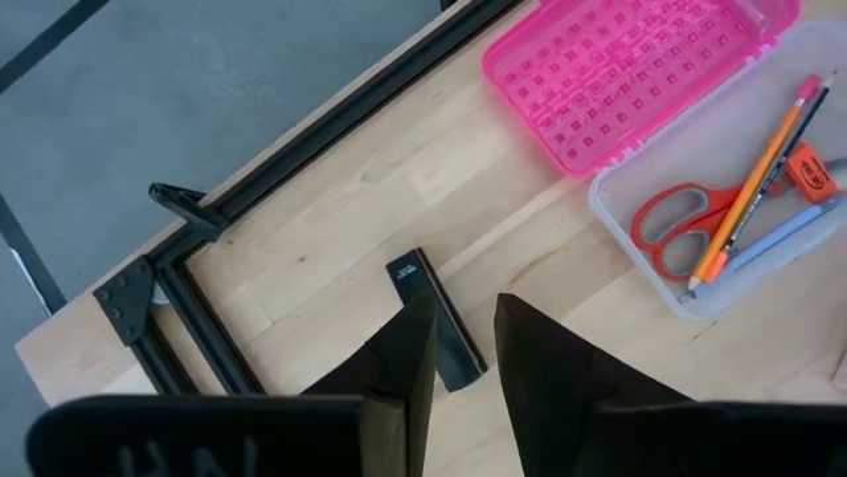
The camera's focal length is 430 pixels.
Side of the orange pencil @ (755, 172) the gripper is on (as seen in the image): left
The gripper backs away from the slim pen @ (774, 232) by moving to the left.
